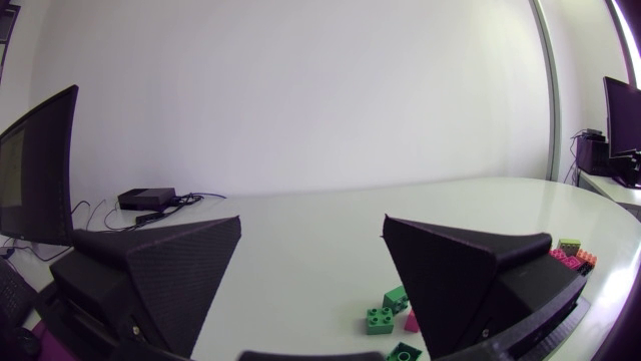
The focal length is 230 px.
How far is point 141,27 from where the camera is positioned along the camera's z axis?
2.104 feet

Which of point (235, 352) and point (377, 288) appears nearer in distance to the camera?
point (235, 352)

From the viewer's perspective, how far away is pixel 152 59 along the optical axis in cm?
68.1

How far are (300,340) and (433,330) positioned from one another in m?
0.226

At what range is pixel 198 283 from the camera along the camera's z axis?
0.218 ft

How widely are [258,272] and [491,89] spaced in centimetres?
110.5

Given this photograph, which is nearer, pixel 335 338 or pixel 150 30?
pixel 335 338

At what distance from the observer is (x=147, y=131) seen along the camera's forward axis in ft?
2.426

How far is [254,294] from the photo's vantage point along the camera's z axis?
0.305 metres

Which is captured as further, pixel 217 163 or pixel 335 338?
pixel 217 163

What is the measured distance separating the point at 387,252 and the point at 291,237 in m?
0.211

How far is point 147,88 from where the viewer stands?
2.310 ft

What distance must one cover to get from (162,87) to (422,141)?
3.310 feet

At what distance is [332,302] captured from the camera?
28.3cm

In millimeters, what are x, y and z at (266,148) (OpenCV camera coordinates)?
(-148, -49, 773)

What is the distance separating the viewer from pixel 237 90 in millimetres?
726

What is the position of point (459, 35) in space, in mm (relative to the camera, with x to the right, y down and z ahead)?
(627, -535, 691)

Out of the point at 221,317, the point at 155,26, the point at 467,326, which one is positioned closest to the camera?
the point at 467,326

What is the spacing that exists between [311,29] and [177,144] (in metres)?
0.643

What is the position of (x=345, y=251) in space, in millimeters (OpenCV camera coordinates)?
(69, 172, 419)

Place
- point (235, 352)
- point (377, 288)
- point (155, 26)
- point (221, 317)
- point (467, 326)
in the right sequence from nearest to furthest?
1. point (467, 326)
2. point (235, 352)
3. point (221, 317)
4. point (377, 288)
5. point (155, 26)

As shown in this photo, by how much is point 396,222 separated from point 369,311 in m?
0.216

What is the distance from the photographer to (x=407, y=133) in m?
0.770
